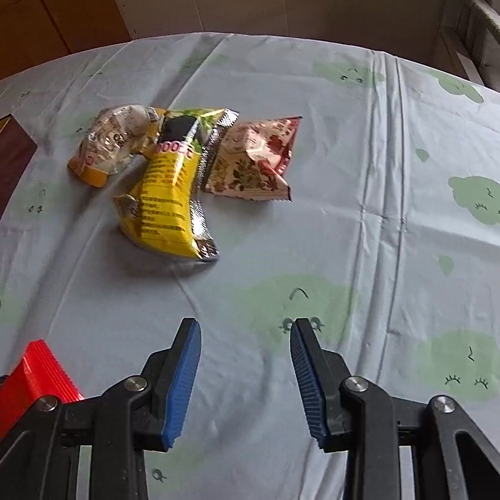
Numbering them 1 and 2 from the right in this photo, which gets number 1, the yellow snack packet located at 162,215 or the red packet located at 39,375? the yellow snack packet
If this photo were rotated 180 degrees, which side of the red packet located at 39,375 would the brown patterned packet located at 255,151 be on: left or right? left
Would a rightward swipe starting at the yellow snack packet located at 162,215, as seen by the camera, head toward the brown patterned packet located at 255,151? yes
